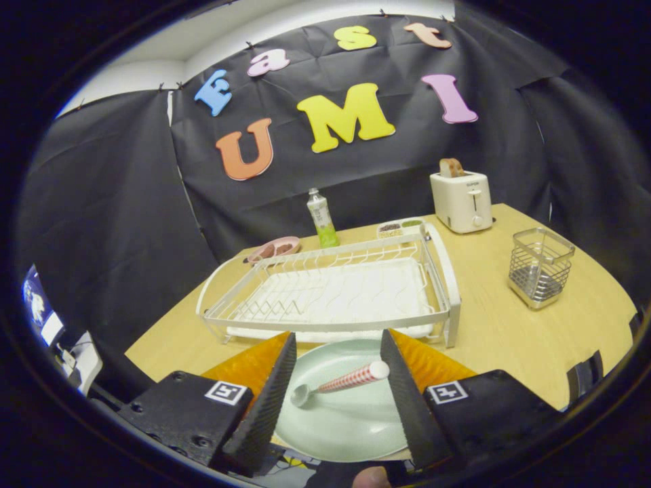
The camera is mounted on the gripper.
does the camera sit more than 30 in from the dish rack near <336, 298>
no
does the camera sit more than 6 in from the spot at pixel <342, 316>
yes
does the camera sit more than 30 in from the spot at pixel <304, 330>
no
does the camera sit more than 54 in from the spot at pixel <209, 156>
no
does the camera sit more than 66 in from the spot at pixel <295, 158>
no
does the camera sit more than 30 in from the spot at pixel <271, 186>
yes
